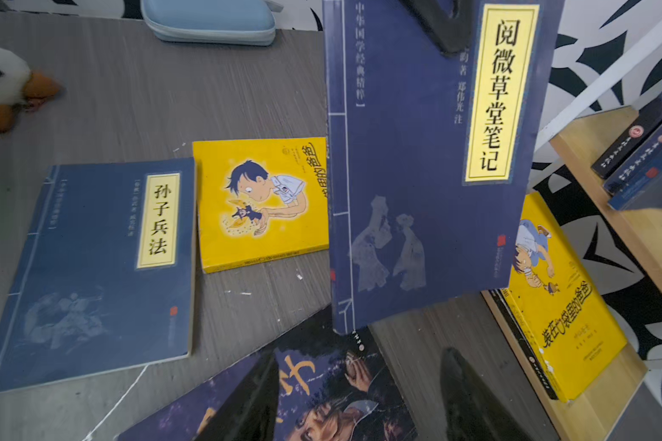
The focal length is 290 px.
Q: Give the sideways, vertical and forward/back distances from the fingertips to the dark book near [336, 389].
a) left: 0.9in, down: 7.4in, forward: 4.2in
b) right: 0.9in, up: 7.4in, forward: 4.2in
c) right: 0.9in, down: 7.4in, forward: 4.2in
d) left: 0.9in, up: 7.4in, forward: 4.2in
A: a
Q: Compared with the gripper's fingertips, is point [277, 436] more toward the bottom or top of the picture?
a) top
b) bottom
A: b
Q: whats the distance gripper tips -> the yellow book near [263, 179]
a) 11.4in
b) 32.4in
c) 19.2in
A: a
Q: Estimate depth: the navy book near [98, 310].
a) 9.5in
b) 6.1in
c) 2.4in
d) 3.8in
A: a
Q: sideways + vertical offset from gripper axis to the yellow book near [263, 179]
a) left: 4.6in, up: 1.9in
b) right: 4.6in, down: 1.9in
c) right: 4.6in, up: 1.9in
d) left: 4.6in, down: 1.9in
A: d
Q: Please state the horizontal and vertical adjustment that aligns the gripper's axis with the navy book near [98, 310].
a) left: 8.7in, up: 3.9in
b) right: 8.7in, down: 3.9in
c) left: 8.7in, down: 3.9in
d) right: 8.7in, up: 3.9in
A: c
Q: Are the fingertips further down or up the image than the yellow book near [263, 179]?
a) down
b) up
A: a
